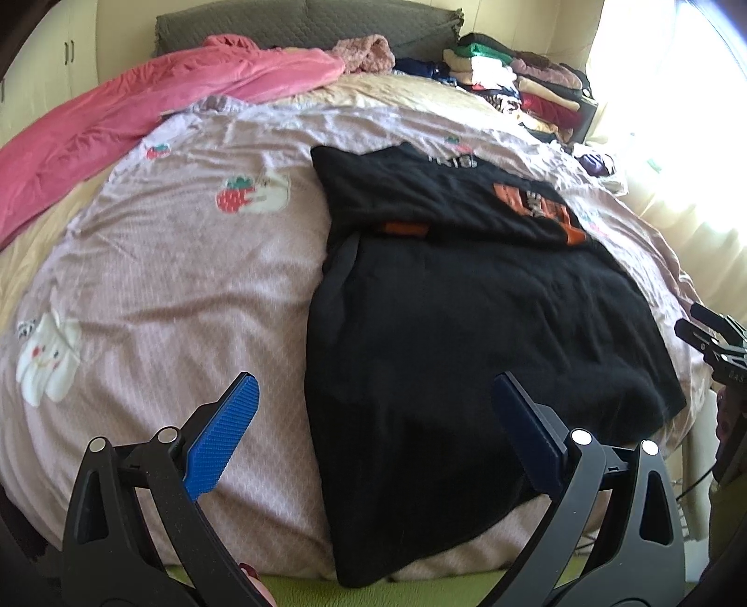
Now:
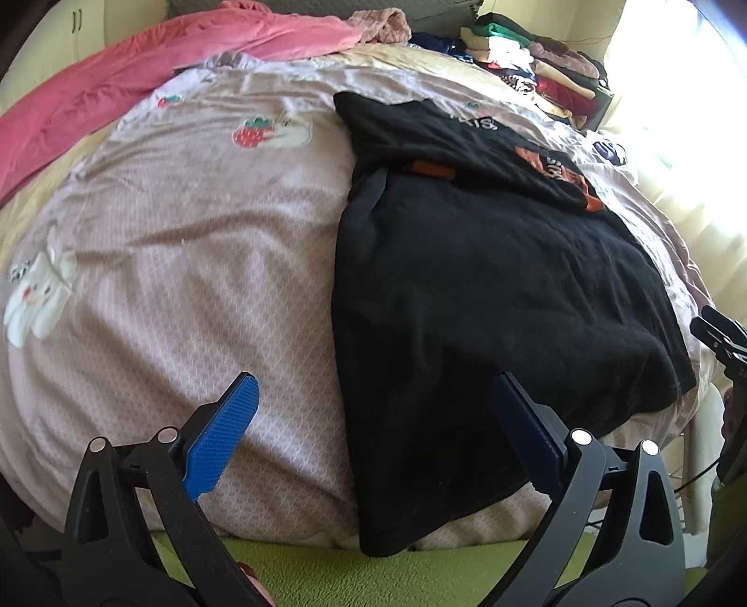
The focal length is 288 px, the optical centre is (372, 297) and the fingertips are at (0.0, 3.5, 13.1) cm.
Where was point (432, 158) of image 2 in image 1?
[403, 218]
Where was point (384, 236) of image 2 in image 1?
[352, 313]
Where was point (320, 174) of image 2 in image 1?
[296, 243]
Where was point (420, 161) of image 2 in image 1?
[392, 223]
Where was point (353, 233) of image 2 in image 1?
[322, 318]
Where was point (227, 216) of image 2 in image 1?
[211, 298]
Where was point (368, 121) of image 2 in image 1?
[342, 180]
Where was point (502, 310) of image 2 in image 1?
[465, 376]
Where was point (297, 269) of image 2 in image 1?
[275, 350]
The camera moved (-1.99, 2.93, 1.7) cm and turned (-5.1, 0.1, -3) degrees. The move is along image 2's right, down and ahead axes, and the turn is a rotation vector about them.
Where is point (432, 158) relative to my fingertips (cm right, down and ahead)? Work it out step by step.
Same point in image 1: (403, 218)
Lens distortion: too large to triangulate
Depth by eye ≈ 22.3 cm
Right of the camera ≈ 5.1 cm
Down from the camera ≈ -12.0 cm
Offset = (right, down, depth) − fingertips = (5.1, -12.0, 22.3) − (0.0, 3.5, 13.1) = (5.1, -15.5, 9.2) cm
Between the fingers? no
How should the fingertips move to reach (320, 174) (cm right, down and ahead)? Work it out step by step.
Same point in image 1: (296, 243)
Lens distortion: too large to triangulate
Depth by eye ≈ 22.0 cm
Right of the camera ≈ -4.4 cm
Down from the camera ≈ -10.1 cm
Offset = (right, down, depth) − fingertips = (-4.4, -10.1, 22.0) − (0.0, 3.5, 13.1) = (-4.4, -13.6, 8.9) cm
Between the fingers? no
